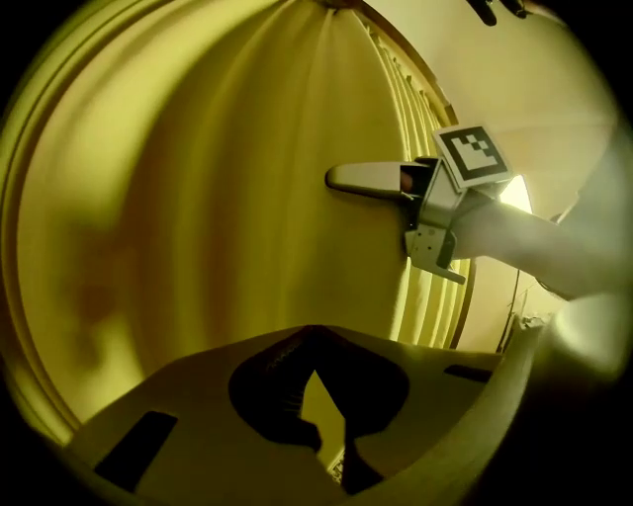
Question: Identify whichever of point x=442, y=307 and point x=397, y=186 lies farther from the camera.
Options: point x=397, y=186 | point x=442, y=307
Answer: point x=442, y=307

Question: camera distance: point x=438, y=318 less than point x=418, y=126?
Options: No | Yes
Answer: No

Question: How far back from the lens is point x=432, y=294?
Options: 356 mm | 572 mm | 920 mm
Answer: 572 mm

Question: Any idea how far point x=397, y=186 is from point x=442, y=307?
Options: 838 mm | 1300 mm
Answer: 838 mm

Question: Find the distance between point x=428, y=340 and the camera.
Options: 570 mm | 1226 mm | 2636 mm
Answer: 570 mm

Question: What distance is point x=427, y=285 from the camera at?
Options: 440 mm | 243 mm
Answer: 440 mm

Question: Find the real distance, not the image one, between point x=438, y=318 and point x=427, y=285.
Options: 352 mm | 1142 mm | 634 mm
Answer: 352 mm

